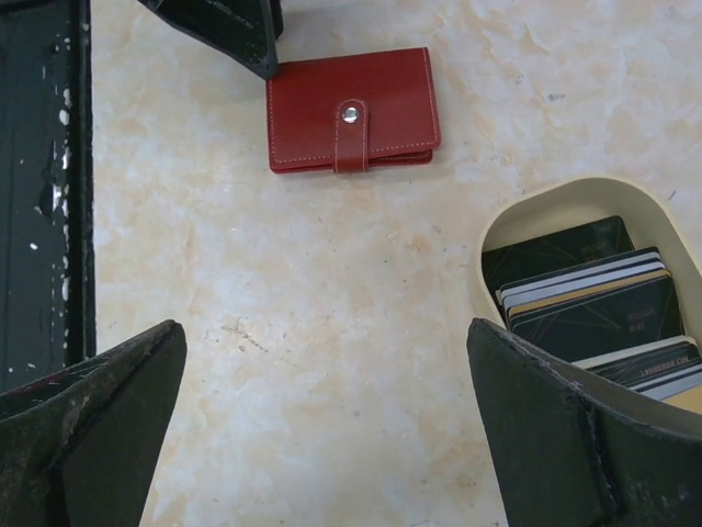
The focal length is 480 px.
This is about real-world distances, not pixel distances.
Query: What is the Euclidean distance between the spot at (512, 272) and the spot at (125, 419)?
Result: About 0.22 meters.
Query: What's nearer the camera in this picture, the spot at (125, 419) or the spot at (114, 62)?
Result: The spot at (125, 419), I think.
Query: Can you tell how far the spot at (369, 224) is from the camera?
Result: Looks like 0.29 meters.
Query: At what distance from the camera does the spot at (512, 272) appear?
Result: Close to 0.27 meters.
